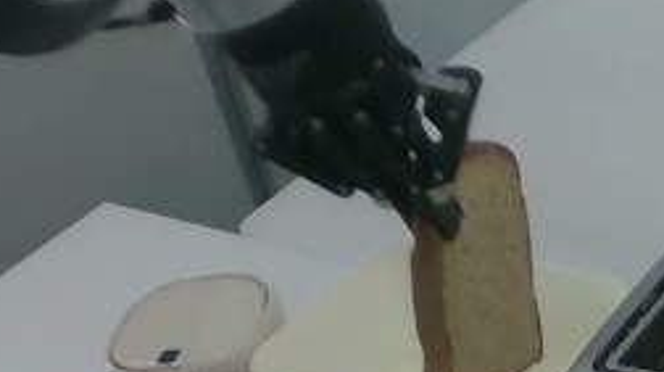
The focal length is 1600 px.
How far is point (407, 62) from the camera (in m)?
0.756
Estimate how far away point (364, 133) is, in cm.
76.8
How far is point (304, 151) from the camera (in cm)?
80.9
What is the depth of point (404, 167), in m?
0.785
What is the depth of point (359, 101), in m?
0.760
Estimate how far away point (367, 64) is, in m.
0.732
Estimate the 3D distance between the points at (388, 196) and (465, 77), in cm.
8.6
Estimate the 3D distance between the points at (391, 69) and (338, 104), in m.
0.038
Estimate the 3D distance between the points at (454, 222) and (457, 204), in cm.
1.0
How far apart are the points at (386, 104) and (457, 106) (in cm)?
3.6
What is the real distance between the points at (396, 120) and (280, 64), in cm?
7.2
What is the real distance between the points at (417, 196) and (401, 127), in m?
0.048
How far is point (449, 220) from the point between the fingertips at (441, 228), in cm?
1.9
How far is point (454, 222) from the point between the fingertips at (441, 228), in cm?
2.0
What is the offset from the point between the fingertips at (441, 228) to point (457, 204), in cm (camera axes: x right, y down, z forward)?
0.9, -1.2, -1.4
